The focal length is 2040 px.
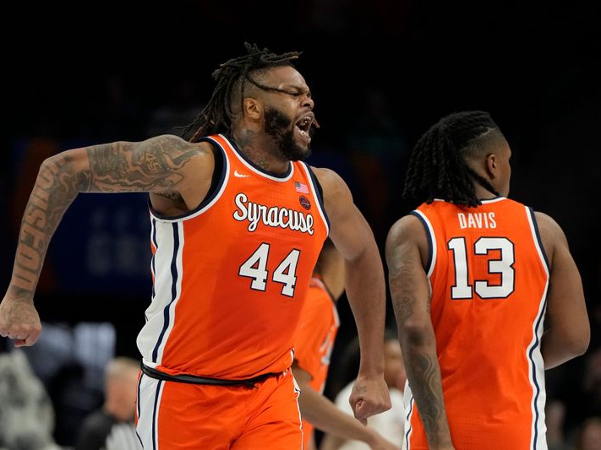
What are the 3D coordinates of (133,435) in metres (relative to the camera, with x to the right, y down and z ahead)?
(-1.01, 1.28, 12.41)

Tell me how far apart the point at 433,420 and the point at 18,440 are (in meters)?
9.43

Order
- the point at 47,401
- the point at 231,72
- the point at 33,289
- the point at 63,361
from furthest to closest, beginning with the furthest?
1. the point at 63,361
2. the point at 47,401
3. the point at 231,72
4. the point at 33,289

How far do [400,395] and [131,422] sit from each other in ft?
7.09

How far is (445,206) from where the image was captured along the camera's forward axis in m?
8.07

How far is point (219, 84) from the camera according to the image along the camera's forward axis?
8.41 m

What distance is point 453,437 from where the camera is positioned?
25.4ft

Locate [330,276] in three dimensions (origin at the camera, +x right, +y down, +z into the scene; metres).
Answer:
(0.15, 0.27, 10.67)

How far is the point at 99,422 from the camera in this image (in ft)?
40.6

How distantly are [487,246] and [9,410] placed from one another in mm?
10062

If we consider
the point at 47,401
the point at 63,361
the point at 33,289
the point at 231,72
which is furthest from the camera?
the point at 63,361

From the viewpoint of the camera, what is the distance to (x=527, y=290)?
7.83m

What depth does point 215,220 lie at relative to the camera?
7451mm

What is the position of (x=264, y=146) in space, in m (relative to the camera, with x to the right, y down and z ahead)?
(-0.14, -0.31, 7.92)

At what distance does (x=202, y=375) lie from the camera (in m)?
7.63

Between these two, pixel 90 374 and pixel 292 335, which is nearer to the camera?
pixel 292 335

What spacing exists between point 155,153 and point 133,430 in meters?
5.51

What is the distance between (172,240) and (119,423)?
5025 mm

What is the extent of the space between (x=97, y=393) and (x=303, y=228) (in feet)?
48.9

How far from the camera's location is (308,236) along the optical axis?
7872mm

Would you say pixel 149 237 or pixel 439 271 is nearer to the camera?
pixel 439 271

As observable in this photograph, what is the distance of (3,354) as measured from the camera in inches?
735

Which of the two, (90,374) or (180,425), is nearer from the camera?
(180,425)
